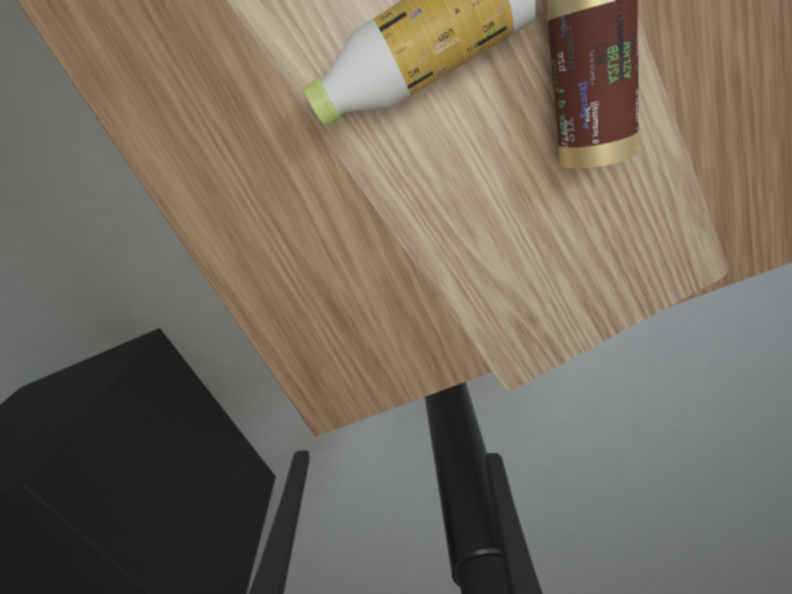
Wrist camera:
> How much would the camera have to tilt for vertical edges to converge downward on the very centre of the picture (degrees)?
26
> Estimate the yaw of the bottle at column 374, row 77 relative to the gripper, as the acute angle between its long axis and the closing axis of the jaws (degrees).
29
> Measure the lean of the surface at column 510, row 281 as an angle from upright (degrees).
90
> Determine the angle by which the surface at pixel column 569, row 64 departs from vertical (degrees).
34
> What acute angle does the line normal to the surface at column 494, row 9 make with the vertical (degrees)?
16
